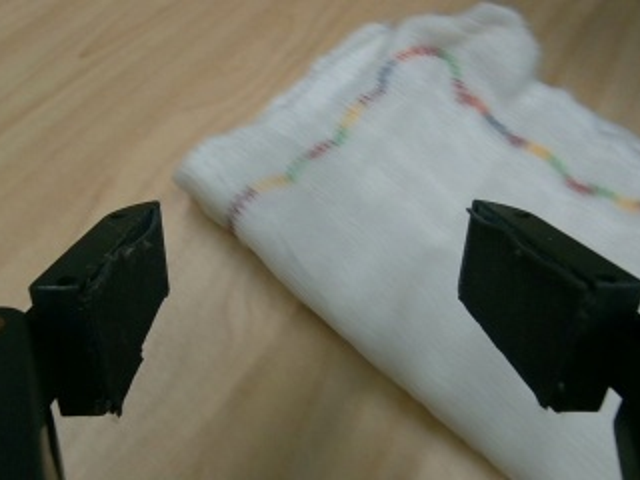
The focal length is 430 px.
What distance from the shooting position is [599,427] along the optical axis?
0.376 feet

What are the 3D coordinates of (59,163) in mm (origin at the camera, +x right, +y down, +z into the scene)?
(-105, -31, 165)

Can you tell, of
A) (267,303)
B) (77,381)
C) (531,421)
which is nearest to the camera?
(77,381)

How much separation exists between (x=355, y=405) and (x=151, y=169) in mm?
115

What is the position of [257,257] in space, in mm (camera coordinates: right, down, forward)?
(-23, 6, 153)

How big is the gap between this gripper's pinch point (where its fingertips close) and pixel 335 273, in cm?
2.7

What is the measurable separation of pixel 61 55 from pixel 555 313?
220 mm

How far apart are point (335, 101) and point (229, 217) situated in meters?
0.07

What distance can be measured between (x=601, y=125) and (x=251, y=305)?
159 mm

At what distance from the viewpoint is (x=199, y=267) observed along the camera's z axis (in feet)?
0.49

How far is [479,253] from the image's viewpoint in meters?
0.10

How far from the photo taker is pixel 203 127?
0.18 m

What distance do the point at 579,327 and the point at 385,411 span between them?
74mm

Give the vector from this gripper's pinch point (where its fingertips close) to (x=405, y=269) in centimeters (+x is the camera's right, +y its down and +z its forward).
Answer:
(2.6, 0.3, 2.9)

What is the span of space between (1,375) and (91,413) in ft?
0.07

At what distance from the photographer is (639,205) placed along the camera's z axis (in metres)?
0.17

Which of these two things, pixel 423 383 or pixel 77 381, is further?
pixel 423 383

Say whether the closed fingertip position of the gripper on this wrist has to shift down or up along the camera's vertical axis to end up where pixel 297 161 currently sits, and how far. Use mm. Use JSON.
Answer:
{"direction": "up", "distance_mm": 35}

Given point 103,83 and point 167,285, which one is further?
point 103,83

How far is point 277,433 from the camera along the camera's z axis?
5.02 inches

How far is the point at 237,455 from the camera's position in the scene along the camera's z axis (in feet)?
0.41

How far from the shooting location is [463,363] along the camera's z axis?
0.13 meters

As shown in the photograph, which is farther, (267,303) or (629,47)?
(629,47)

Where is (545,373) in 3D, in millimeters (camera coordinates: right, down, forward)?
(40, 24, 81)

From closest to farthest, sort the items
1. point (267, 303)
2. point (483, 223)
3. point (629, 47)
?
point (483, 223) < point (267, 303) < point (629, 47)

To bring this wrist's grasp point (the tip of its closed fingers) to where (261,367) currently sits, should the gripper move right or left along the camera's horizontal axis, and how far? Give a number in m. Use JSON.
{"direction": "left", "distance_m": 0.020}

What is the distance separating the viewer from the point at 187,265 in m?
0.15
